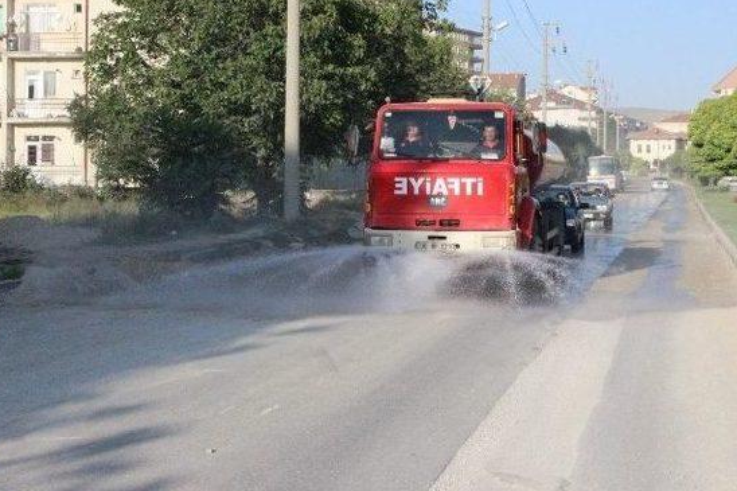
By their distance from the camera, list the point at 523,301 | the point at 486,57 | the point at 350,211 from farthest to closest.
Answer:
the point at 486,57 → the point at 350,211 → the point at 523,301

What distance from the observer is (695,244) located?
33587 millimetres

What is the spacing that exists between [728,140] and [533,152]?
36857 mm

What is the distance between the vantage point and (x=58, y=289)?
17.3 m

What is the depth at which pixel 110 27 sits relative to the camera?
1274 inches

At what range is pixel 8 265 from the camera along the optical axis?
1969 centimetres

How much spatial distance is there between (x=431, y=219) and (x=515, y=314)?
3.20 m

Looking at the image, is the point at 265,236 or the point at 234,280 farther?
the point at 265,236

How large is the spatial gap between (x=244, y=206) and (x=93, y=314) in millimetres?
19448

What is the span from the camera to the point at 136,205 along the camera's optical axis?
32.1 metres

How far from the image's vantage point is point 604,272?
23563 millimetres

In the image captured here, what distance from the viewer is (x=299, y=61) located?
1124 inches

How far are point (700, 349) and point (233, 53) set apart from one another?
19968mm

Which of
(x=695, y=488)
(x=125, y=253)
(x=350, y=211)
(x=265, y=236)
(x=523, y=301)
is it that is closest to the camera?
(x=695, y=488)

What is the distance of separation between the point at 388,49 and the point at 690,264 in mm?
11903

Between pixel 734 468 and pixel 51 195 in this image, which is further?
pixel 51 195

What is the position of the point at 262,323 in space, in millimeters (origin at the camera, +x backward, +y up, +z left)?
(-14536, -880, 1191)

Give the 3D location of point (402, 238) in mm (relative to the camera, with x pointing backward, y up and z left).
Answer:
(-18899, 99, -502)

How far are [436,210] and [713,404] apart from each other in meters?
9.07

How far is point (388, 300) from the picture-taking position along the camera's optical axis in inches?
673

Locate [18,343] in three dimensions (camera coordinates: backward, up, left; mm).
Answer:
(-12521, -957, 3413)

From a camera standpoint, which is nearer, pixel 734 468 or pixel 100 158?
pixel 734 468

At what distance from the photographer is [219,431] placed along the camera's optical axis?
863 centimetres
